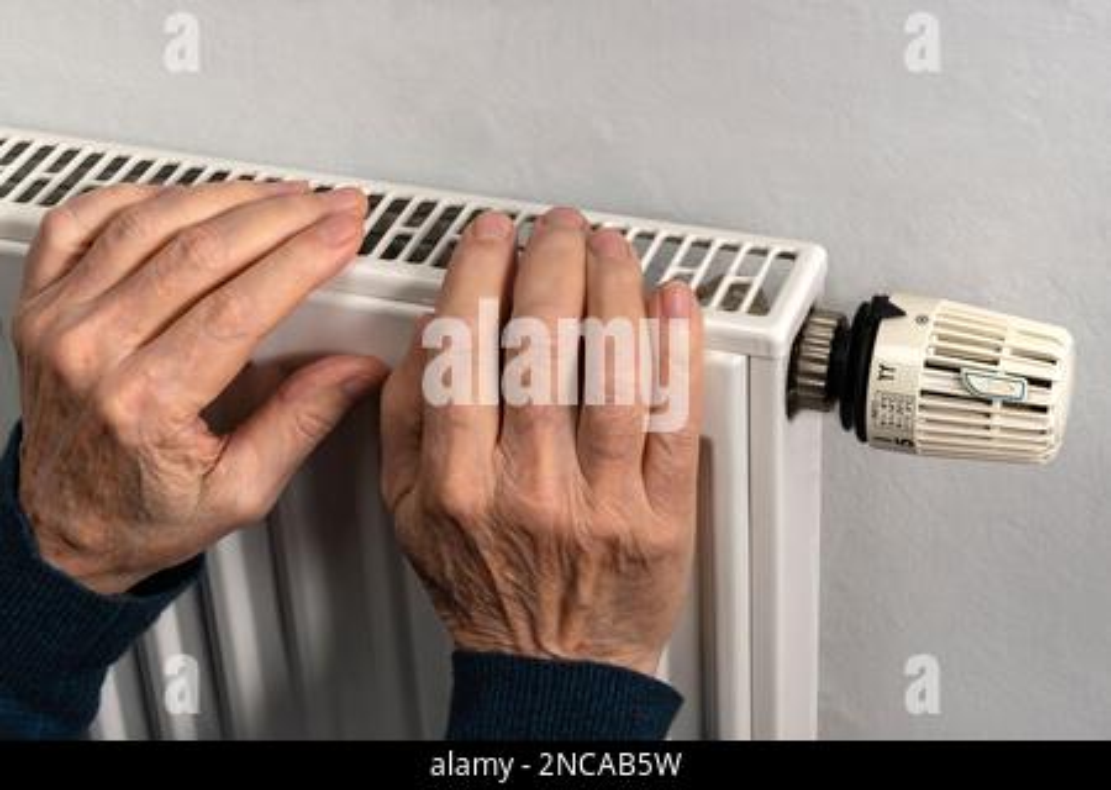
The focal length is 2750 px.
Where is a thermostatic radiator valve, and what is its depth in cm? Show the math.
Pixel: (936, 378)
Edge pixels: (793, 356), (1067, 398)
Size in pixels = √((1067 - 793)² + (398 - 356)²) = 277 px
Physical size ≈ 9.3 cm
Distance from the camera = focal length · physical size / size in pixels = 2750 · 9.3 / 277 = 92.3 cm
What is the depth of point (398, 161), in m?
1.040
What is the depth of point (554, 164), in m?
1.018
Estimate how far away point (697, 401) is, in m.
0.914
